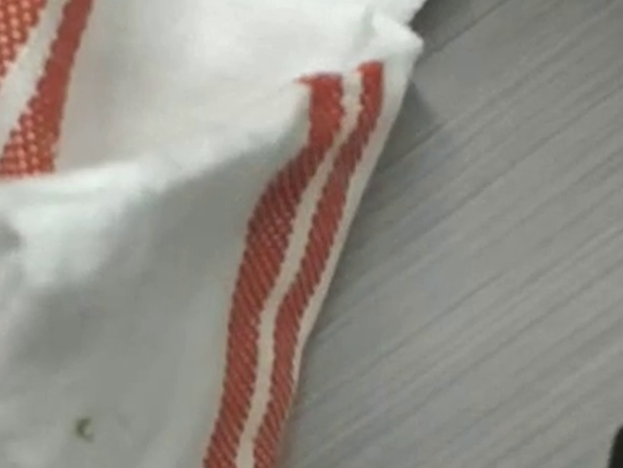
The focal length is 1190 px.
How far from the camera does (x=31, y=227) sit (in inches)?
6.38

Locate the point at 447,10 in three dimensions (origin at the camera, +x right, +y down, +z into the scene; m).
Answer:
(0.025, -0.043, 0.248)

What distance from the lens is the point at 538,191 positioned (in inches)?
9.96

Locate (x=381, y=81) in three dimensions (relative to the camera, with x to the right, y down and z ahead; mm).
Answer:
(12, -27, 226)

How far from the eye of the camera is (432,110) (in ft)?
0.816

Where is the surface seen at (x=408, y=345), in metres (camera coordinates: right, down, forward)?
(0.019, 0.023, 0.251)

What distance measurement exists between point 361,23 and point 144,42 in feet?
0.132

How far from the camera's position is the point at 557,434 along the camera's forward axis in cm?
25.7

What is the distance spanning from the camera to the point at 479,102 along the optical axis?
0.250m

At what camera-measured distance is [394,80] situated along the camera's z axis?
0.757ft

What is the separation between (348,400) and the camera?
0.250m

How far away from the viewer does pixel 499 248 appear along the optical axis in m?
0.253

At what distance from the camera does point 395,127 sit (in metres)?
0.247

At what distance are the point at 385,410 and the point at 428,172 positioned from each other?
0.049 metres
